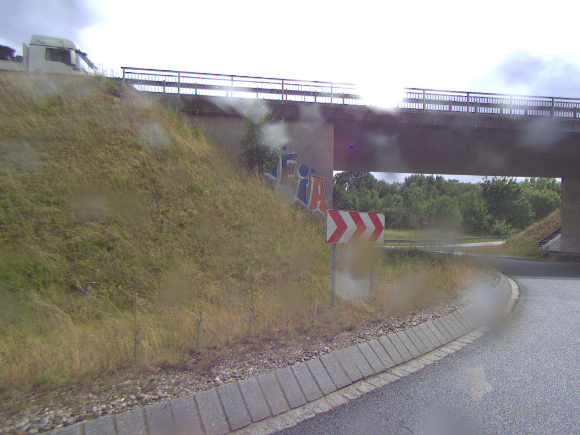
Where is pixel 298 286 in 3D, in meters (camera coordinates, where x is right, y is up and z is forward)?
(0.19, -1.40, 7.96)

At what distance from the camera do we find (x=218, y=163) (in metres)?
12.3

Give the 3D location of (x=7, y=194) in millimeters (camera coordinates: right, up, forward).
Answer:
(-5771, 449, 7994)

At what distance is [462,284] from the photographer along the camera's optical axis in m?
7.70

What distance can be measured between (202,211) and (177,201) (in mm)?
628

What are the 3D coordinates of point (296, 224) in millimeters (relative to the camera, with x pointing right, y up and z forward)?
(199, -193, 11523)

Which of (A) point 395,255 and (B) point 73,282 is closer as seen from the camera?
(B) point 73,282

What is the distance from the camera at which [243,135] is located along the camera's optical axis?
43.7ft

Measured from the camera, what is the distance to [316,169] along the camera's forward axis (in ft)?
54.7

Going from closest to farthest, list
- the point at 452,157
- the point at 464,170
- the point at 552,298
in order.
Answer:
the point at 552,298 < the point at 452,157 < the point at 464,170

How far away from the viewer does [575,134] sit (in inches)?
720

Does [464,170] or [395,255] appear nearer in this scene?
[395,255]

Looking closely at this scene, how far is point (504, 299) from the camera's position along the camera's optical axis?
7524 millimetres

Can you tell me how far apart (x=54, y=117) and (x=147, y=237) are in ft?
19.2

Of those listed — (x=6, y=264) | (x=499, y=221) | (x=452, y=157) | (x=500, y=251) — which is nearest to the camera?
(x=6, y=264)

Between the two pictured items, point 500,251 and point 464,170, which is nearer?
point 464,170

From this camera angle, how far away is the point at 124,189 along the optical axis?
887cm

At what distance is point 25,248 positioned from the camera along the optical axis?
20.4ft

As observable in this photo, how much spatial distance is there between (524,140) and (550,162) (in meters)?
4.96

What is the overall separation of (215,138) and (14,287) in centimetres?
1123

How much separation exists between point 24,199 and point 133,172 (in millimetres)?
2461

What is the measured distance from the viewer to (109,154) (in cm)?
1007

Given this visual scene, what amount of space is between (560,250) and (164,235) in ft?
97.8
